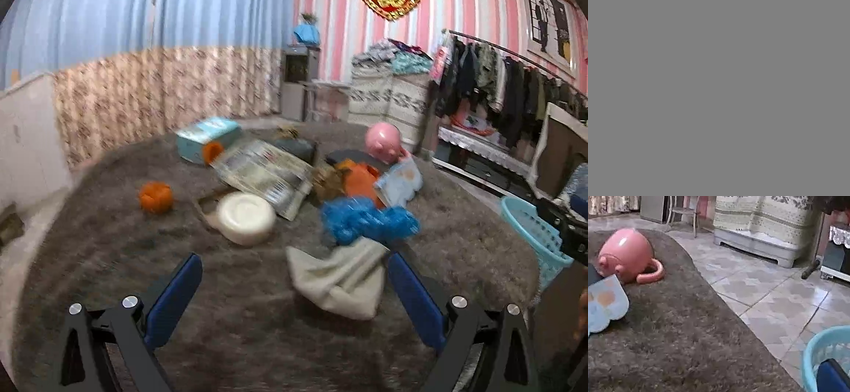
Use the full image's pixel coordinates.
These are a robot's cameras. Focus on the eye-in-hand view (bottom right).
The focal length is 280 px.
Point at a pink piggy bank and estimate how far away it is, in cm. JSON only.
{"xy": [626, 254], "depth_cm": 40.5}
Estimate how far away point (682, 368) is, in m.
0.27
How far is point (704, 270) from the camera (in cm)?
183.7
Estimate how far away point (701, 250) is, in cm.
221.3
